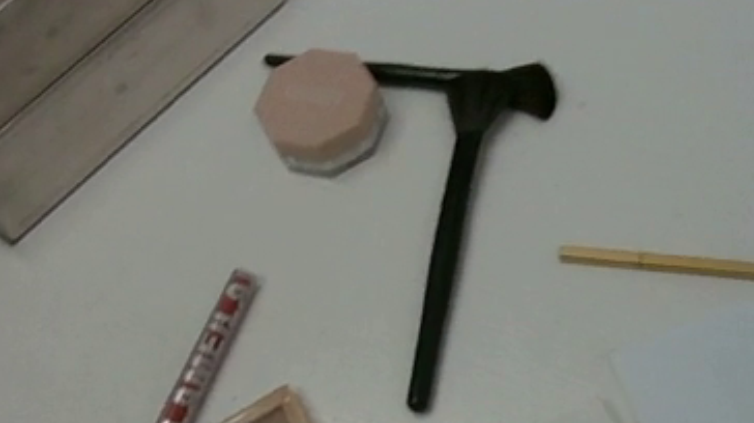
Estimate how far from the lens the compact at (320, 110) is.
~42.9 cm
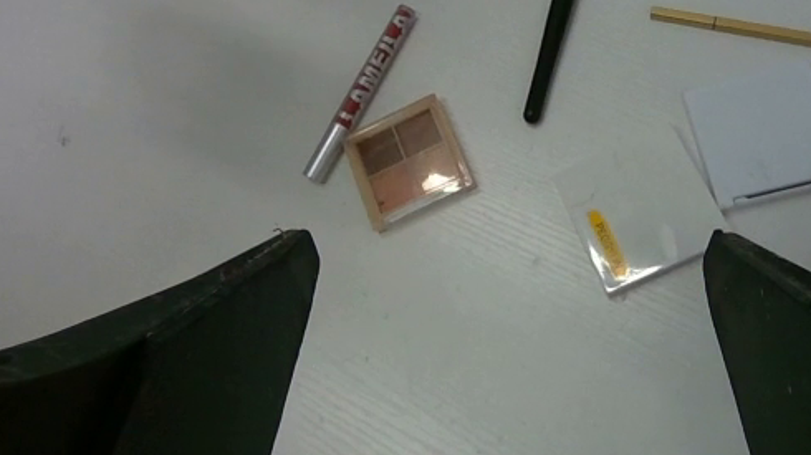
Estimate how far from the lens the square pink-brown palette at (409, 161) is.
~40.7 cm
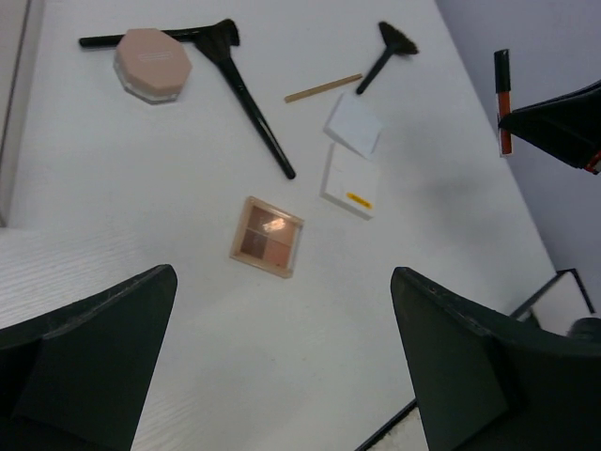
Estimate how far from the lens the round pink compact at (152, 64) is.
~33.8 cm
